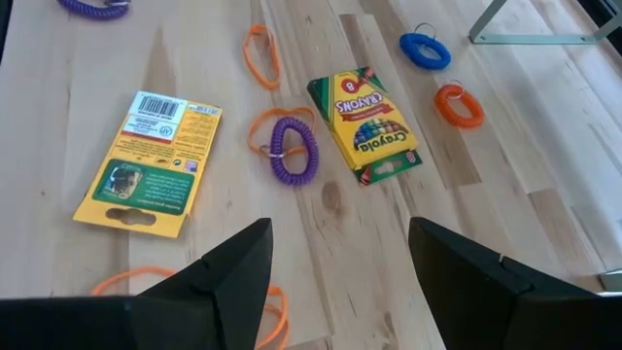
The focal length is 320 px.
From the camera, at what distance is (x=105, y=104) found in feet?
0.853

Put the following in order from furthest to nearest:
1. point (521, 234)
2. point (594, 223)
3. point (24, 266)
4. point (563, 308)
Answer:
point (594, 223) → point (521, 234) → point (24, 266) → point (563, 308)

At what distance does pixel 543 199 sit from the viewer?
1.016 feet

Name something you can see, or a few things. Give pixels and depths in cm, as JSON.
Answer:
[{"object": "crayon box", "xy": [364, 123], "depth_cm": 29.1}]

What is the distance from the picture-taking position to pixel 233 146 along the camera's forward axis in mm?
268

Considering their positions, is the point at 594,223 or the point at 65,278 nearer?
the point at 65,278

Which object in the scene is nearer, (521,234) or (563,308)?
(563,308)

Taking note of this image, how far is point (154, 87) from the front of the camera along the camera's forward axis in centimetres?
27.6

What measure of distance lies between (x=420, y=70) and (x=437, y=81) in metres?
0.023

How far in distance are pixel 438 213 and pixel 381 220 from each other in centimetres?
5.6

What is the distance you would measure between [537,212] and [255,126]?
0.922 feet

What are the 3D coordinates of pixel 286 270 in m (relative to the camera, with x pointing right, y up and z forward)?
(-0.024, -0.073, 0.234)

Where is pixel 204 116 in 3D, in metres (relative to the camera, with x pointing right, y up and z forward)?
(-0.095, 0.047, 0.262)

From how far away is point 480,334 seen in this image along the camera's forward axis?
0.069 m

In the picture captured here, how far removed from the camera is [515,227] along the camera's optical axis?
11.40 inches

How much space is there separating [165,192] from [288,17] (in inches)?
9.10

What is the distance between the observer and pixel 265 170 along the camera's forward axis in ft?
0.866

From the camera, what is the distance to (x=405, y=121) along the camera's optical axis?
317 millimetres
